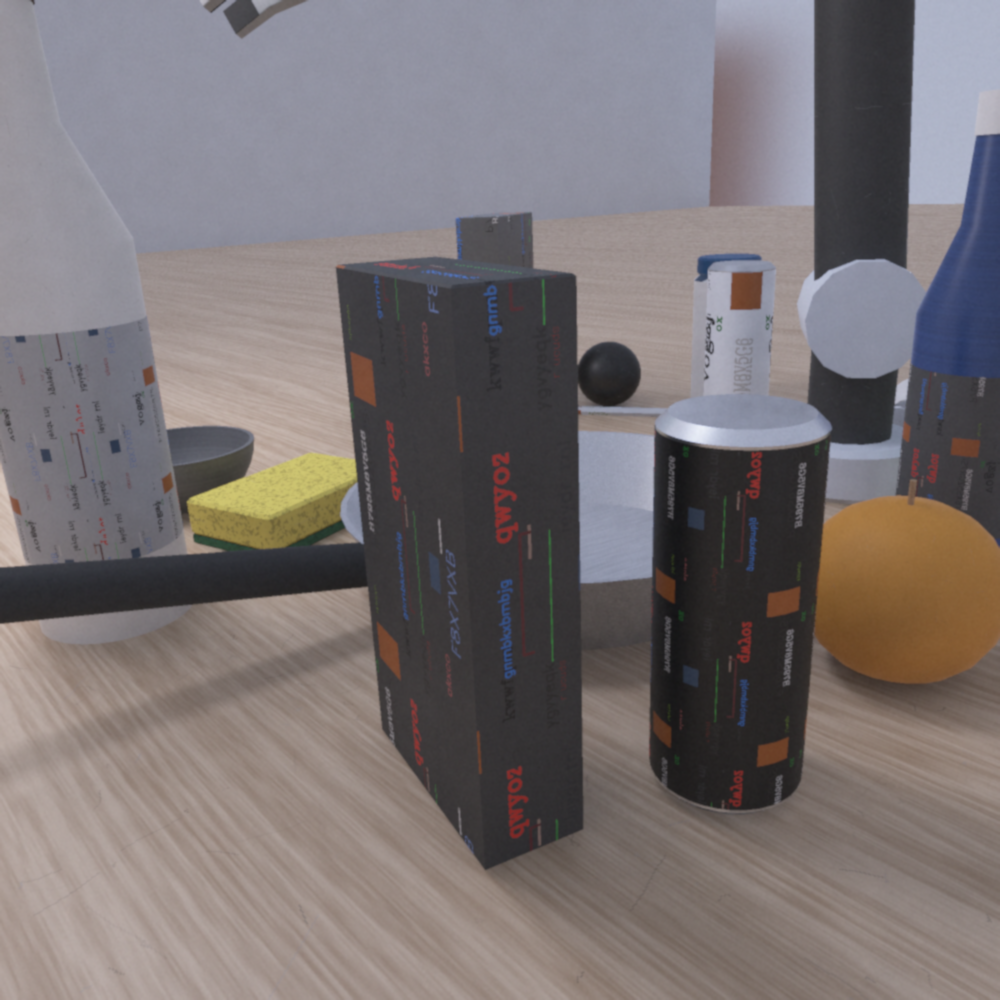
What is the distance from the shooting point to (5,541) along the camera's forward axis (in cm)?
57.3

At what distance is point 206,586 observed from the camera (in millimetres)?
377

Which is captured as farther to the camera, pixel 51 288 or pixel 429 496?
pixel 51 288

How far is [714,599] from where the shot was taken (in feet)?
0.89

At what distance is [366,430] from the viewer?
0.30 metres

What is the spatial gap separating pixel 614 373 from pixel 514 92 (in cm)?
414.2

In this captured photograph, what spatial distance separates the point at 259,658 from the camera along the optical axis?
1.363 ft

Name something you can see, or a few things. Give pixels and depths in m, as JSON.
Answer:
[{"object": "can", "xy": [734, 596], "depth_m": 0.270}]

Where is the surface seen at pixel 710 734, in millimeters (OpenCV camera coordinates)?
(68, 76, 288)

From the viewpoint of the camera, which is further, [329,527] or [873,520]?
[329,527]

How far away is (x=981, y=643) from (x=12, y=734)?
386 mm

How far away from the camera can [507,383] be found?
0.23m

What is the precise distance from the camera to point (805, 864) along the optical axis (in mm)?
278

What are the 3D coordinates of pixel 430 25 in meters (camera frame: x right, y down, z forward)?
(-0.317, -2.166, 4.081)

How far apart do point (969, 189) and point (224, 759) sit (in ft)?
1.28

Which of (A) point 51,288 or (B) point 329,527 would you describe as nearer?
(A) point 51,288

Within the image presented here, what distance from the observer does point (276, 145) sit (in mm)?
3737

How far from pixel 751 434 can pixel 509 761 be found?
121 millimetres
